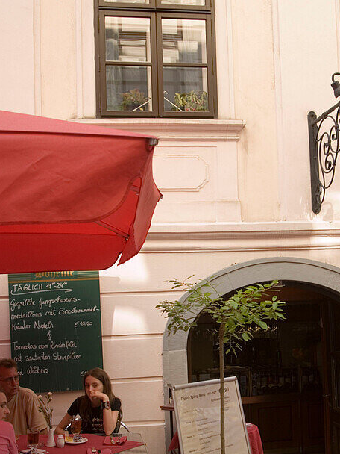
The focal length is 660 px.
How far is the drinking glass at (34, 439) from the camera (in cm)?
536.7
